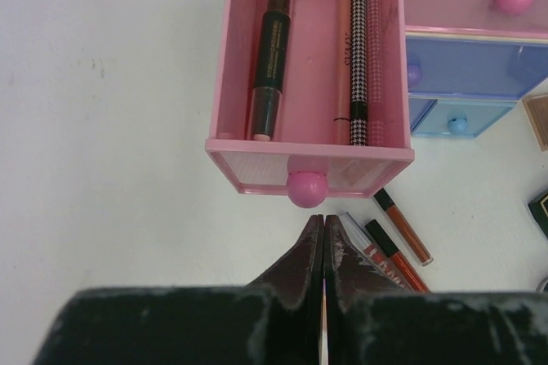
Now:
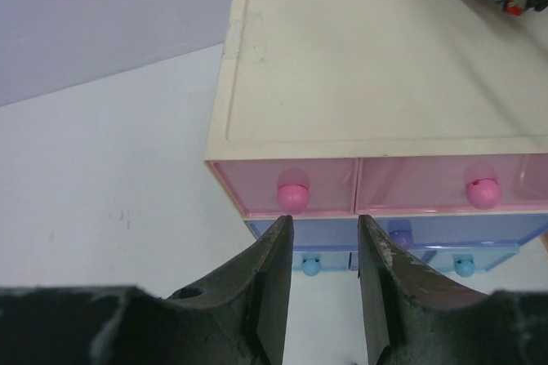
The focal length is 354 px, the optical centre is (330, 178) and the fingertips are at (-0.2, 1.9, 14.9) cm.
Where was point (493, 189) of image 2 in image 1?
out of view
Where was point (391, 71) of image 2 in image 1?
out of view
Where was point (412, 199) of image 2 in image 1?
[436, 11]
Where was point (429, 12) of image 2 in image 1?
out of view
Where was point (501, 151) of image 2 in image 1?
out of view
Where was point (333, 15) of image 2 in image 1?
out of view
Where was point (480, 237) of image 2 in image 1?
[483, 85]
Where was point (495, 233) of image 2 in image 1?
[498, 81]
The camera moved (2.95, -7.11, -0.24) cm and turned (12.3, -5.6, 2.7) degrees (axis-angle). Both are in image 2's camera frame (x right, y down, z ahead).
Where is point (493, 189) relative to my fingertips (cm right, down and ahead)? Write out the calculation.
Match in image 1: out of view, so can't triangulate
Estimated depth ≈ 19.9 cm
Right of the camera = (x − centre x) × depth ÷ focal length = (493 − 330) × 19.9 ÷ 354 = 9.2 cm
Down from the camera = (y − centre y) × depth ÷ focal length = (189 − 178) × 19.9 ÷ 354 = 0.6 cm
From the fingertips = (right, down, depth) − fingertips = (9.2, 0.6, 19.9) − (-0.2, 1.9, 14.9) = (9.4, -1.3, 5.0) cm
If I closed now, would that point be between the fingertips? no
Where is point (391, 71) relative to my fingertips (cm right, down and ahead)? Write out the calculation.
Match in image 1: out of view, so can't triangulate
Estimated depth ≈ 19.9 cm
Right of the camera = (x − centre x) × depth ÷ focal length = (391 − 330) × 19.9 ÷ 354 = 3.4 cm
Down from the camera = (y − centre y) × depth ÷ focal length = (71 − 178) × 19.9 ÷ 354 = -6.0 cm
From the fingertips = (right, down, depth) − fingertips = (3.4, -6.0, 19.9) − (-0.2, 1.9, 14.9) = (3.6, -7.9, 5.0) cm
If I closed now, would that point be between the fingertips? no
